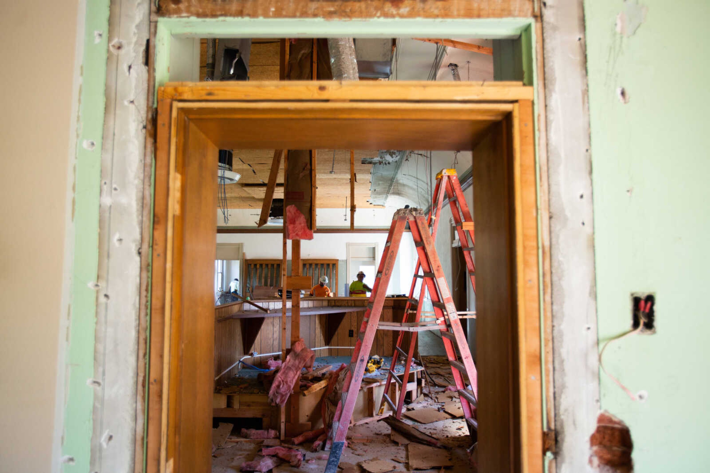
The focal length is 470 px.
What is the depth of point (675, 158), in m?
2.240
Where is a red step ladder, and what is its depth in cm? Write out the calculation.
Pixel: (463, 232)
Endpoints: (400, 418), (455, 171)
Span in the image = sqrt((455 - 400)^2 + (418 - 171)^2) = 253 px
Physical span: about 255.0 cm
Distance from the camera = focal length * physical span / span in the image = 470 * 255.0 / 253 = 473.7 cm
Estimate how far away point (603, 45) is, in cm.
228.4
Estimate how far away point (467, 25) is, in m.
2.328
